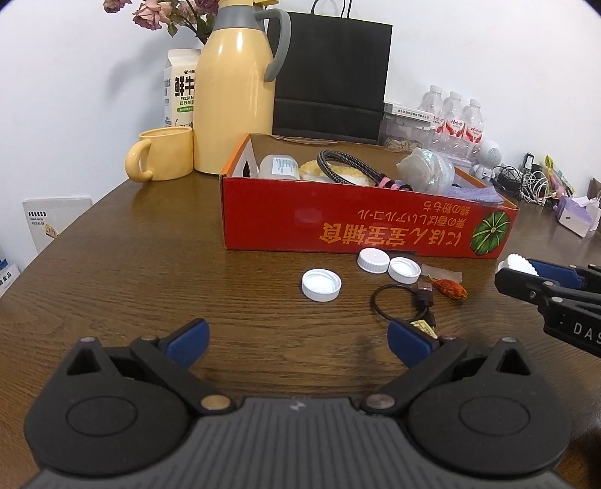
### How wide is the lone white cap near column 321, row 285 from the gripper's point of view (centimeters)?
3.0 cm

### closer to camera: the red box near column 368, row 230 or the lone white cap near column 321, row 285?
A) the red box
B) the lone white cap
B)

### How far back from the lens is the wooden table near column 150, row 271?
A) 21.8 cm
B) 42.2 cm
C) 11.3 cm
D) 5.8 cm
A)

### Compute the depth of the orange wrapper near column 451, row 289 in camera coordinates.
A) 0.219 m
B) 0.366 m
A)

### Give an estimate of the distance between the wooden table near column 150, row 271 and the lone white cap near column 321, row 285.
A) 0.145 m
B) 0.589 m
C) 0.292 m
A)

